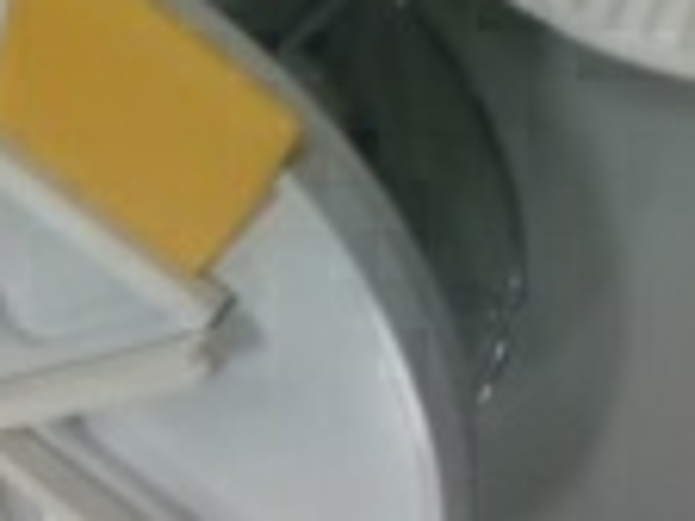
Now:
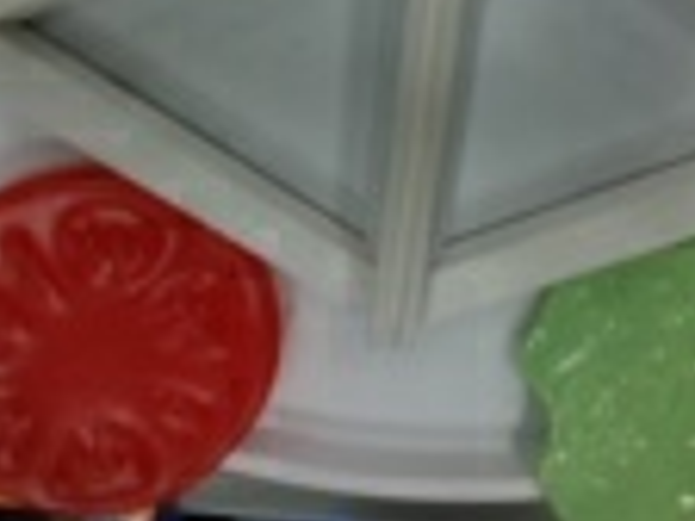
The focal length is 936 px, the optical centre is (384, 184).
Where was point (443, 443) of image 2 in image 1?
out of view
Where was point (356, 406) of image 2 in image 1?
out of view
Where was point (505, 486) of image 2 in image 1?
out of view
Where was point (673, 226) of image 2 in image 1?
out of view
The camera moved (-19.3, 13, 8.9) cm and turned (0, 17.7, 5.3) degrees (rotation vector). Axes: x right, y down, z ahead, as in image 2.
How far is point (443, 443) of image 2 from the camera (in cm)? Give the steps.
Match in image 1: out of view, so can't triangulate
Depth ≈ 19.0 cm
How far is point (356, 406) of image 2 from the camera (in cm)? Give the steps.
Match in image 1: out of view, so can't triangulate
Depth ≈ 18.8 cm
